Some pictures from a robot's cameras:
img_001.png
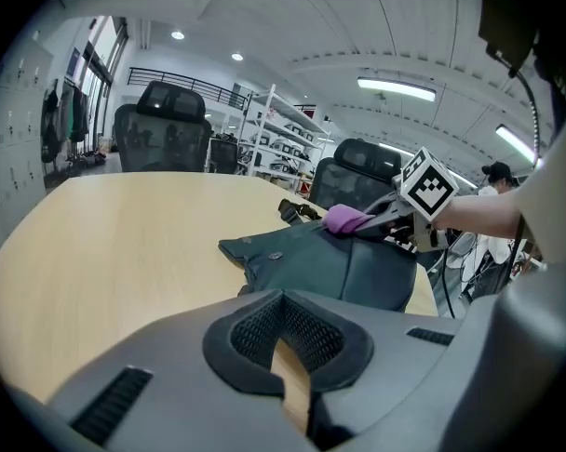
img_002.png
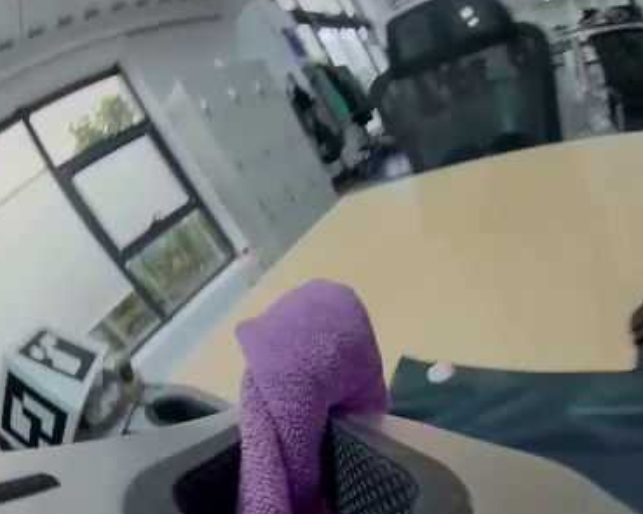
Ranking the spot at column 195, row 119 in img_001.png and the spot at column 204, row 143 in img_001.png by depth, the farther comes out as the spot at column 204, row 143 in img_001.png.
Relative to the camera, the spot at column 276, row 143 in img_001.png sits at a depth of 2.513 meters.
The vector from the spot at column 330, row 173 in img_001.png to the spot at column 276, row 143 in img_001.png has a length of 2.246 meters.
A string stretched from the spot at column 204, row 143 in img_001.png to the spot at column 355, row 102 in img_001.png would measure 3.990 meters.
